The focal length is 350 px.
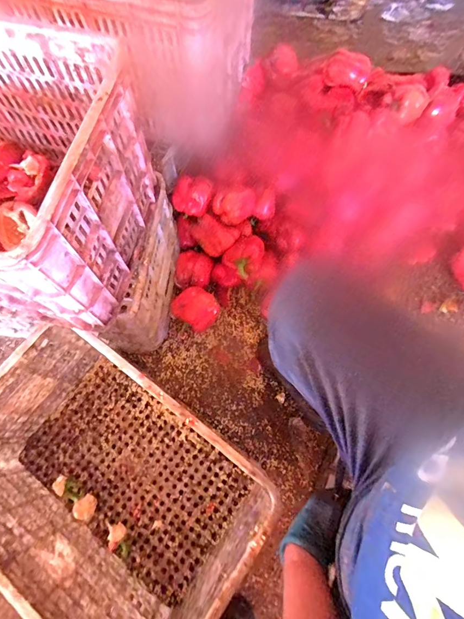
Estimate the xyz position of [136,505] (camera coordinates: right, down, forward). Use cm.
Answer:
(-21.3, 43.3, 76.6)

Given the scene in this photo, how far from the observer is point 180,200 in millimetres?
834

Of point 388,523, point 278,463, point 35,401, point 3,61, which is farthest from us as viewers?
point 278,463

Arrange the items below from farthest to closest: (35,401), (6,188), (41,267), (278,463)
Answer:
1. (278,463)
2. (35,401)
3. (6,188)
4. (41,267)

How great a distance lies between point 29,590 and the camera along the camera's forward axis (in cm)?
51.0

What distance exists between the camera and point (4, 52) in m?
0.50

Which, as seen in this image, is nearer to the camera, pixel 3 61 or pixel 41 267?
pixel 41 267

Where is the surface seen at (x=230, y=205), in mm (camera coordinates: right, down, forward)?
(-7, -251, 830)

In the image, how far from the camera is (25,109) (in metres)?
0.59

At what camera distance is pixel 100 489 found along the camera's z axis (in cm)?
77.4

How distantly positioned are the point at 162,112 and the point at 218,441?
0.65m

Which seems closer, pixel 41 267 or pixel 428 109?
pixel 41 267

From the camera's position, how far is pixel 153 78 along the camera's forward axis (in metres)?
0.64

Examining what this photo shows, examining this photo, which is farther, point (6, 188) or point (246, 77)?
point (246, 77)

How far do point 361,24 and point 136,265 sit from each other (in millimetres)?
1320

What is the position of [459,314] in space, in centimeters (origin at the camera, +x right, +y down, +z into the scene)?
(58.7, 1.4, 90.9)

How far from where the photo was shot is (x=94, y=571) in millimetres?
642

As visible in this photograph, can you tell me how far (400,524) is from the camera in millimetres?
293

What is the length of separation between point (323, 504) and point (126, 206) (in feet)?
1.86

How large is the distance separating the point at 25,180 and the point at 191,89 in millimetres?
364

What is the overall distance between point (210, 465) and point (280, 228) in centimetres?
59.3

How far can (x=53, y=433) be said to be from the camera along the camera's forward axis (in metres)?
0.82

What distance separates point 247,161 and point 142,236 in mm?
340
